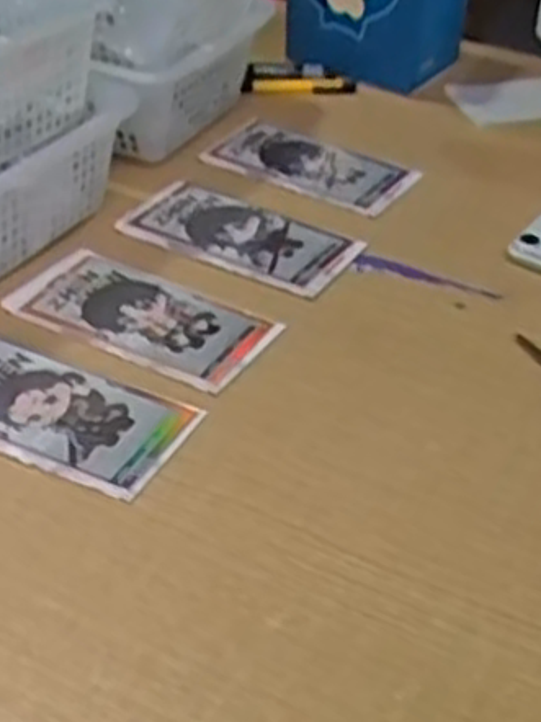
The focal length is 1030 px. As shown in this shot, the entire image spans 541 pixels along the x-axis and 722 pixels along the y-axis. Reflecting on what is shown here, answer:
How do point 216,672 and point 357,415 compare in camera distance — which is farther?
point 357,415

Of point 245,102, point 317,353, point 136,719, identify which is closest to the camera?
point 136,719

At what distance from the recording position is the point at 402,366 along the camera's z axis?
64.7cm

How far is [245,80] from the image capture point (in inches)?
38.56

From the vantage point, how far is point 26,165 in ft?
2.304

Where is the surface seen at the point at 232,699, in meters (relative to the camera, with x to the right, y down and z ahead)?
(-0.017, 0.152, 0.449)

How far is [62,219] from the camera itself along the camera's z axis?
75.5cm

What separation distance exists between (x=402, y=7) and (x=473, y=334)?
402 mm

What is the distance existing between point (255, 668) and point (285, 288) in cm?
31.6

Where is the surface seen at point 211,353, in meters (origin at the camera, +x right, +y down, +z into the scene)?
(-0.036, -0.004, 0.649)

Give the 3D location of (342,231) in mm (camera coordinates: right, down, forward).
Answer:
(55, -97, 785)

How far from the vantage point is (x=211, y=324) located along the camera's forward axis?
0.677 meters

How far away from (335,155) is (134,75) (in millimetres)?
176

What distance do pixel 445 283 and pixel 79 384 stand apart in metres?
0.266

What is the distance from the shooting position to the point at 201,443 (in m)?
0.588

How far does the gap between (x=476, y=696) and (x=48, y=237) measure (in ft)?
1.494

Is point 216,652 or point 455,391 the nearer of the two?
point 216,652

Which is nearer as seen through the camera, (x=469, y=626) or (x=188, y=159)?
(x=469, y=626)

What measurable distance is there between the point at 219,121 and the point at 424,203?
0.212 meters

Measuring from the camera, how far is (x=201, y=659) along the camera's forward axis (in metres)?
0.468

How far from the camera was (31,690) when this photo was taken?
45.5cm

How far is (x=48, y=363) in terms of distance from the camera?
0.642m

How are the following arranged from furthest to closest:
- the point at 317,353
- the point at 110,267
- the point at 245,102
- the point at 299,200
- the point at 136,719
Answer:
the point at 245,102
the point at 299,200
the point at 110,267
the point at 317,353
the point at 136,719
